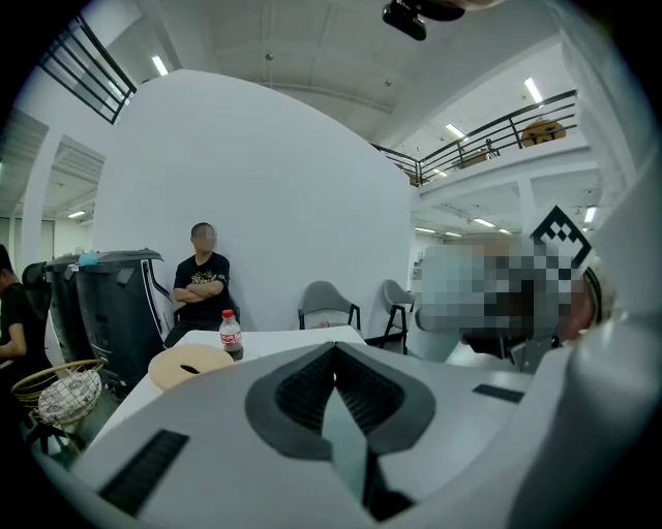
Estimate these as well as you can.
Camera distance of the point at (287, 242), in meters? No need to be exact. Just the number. 1.3
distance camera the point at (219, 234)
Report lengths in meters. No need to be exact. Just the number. 1.2
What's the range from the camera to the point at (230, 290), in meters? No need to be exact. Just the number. 1.2
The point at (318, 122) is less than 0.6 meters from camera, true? No.
